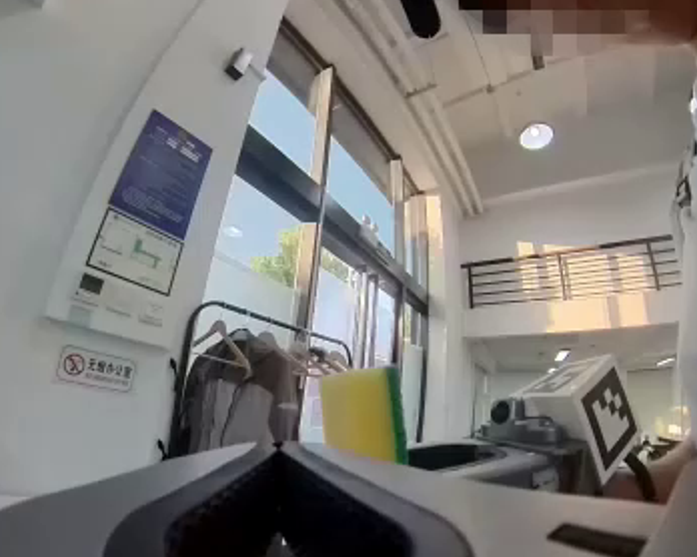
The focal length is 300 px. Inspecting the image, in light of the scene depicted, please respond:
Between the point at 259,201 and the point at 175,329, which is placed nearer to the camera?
the point at 175,329

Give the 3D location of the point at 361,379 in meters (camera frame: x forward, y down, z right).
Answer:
(0.164, 0.056, 0.008)

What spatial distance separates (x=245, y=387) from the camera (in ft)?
3.504

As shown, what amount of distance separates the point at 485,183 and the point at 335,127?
3.154 metres

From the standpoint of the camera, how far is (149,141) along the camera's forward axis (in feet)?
3.036

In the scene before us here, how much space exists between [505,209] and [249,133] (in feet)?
16.215

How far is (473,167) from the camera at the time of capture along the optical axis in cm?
527.0

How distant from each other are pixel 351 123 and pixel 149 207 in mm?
3313

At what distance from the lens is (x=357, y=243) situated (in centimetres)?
274.4

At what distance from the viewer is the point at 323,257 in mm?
2454

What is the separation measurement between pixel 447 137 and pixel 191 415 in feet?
15.470

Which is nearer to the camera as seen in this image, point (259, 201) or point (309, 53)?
point (259, 201)

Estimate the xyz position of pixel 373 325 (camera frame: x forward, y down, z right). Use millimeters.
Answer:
(2917, 449, 246)

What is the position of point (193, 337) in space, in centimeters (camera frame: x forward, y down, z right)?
(99.6, 22.0, -56.4)

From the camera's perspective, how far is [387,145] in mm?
4284

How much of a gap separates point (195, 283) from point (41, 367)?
1.999 feet

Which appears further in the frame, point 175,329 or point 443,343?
point 443,343

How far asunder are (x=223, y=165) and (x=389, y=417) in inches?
53.44

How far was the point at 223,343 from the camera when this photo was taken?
114.8 cm

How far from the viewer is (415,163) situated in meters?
4.621

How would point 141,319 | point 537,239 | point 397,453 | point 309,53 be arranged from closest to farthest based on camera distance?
1. point 397,453
2. point 141,319
3. point 309,53
4. point 537,239

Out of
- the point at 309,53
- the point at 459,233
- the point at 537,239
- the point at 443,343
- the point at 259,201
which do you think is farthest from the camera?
the point at 459,233

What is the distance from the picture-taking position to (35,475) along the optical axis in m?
0.470
